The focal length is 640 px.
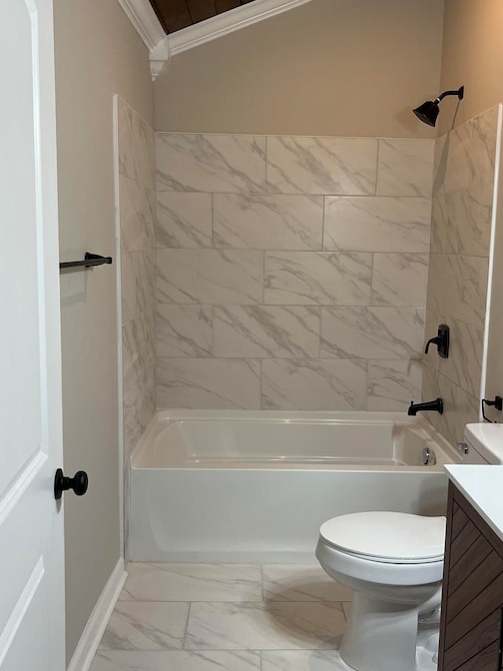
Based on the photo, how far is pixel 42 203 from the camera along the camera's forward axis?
122 cm

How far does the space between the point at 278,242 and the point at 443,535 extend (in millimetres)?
1869

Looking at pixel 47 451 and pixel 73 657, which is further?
pixel 73 657

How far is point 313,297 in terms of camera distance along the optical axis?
3.52 meters

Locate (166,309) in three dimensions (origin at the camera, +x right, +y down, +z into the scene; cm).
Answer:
(-47, -15, 355)

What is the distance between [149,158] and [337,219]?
105cm

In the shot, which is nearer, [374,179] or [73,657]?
[73,657]

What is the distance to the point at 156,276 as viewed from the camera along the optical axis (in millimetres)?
3525

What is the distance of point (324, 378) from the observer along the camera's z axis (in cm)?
360

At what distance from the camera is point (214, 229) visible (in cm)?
349

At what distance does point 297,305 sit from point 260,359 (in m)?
0.37

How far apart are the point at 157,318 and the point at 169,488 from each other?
3.44ft

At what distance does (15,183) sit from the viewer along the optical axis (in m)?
1.05

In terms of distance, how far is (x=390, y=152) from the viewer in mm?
3390

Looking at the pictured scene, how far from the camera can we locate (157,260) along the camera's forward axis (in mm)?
3521

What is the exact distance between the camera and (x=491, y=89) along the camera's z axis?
249 cm

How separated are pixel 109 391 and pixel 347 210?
1.70 meters

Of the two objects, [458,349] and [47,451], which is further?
[458,349]

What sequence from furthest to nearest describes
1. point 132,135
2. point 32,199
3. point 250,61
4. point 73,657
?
1. point 250,61
2. point 132,135
3. point 73,657
4. point 32,199

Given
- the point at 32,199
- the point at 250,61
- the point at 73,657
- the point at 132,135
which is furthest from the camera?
the point at 250,61

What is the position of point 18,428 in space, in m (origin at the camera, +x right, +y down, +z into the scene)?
(-0.39, 0.16, 1.09)

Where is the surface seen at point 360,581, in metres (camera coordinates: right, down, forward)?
(0.35, 0.79, 2.06)

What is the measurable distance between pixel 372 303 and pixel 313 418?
73 cm
